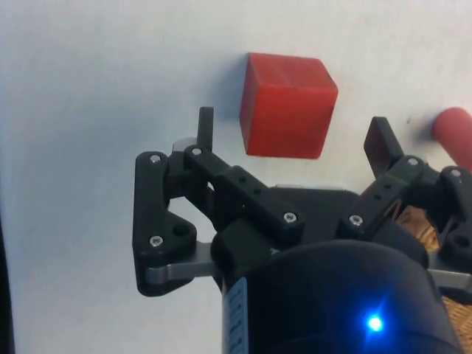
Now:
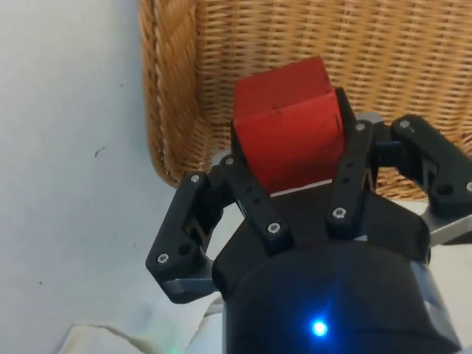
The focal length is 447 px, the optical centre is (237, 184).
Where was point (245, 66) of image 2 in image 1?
hidden
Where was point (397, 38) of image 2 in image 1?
out of view
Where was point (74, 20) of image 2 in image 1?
hidden
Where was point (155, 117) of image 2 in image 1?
hidden
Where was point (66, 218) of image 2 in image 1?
out of view
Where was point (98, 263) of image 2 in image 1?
out of view
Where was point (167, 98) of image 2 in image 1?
hidden
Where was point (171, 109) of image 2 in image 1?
hidden
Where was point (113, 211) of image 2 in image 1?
out of view
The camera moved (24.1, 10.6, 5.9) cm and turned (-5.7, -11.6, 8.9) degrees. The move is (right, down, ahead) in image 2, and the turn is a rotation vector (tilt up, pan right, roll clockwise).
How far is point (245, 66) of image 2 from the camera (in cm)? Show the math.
Same point in image 1: hidden, so can't triangulate
Depth ~ 33.7 cm
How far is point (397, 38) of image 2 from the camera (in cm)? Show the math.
Same point in image 1: out of view, so can't triangulate
Depth ~ 32.5 cm
